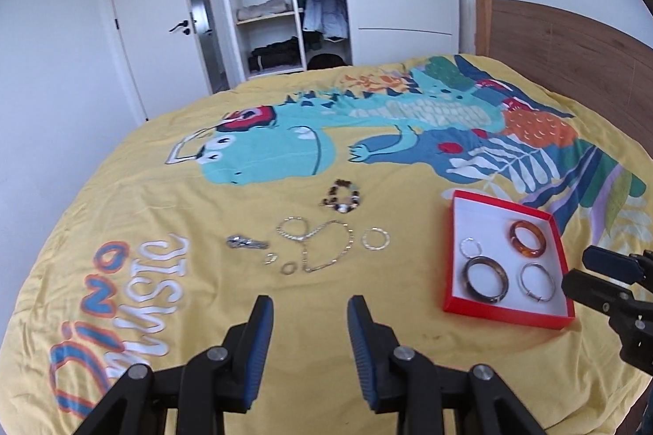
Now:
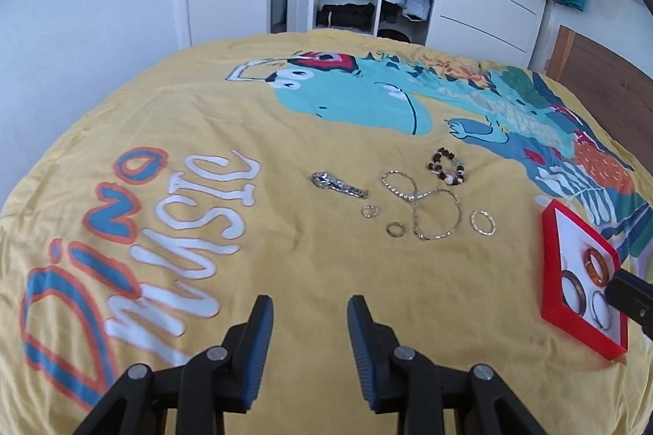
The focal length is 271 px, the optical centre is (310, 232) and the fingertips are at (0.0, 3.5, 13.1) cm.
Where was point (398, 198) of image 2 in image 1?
[291, 241]
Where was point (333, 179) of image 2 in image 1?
[242, 238]
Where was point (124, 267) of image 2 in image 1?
[112, 333]
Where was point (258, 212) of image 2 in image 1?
[188, 279]
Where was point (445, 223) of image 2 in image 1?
[335, 251]
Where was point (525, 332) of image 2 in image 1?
[418, 331]
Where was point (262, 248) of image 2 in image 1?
[190, 305]
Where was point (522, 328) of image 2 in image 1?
[414, 328]
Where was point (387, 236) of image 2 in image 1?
[281, 276]
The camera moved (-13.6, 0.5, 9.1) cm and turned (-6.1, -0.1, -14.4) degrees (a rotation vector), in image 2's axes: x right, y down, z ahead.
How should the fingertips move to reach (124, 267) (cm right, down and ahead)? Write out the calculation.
Same point in image 1: (112, 333)
Lens distortion: too large to triangulate
Depth by eye ≈ 22.9 cm
Right of the camera ≈ -19.2 cm
Down from the camera ≈ 3.6 cm
From the fingertips = (right, down, depth) − fingertips = (-19.2, 3.6, 22.9) − (0.0, 3.5, 13.1) = (-19.2, 0.1, 9.8) cm
Between the fingers? no
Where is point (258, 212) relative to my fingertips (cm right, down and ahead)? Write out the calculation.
Same point in image 1: (188, 279)
Lens distortion: too large to triangulate
Depth by eye ≈ 29.6 cm
Right of the camera = (x − centre x) × depth ÷ focal length = (258 − 310) × 29.6 ÷ 271 = -5.7 cm
Down from the camera = (y − centre y) × depth ÷ focal length = (212 − 232) × 29.6 ÷ 271 = -2.2 cm
From the fingertips = (right, down, depth) − fingertips = (-5.7, -2.2, 29.6) − (0.0, 3.5, 13.1) = (-5.7, -5.7, 16.5) cm
Between the fingers? no
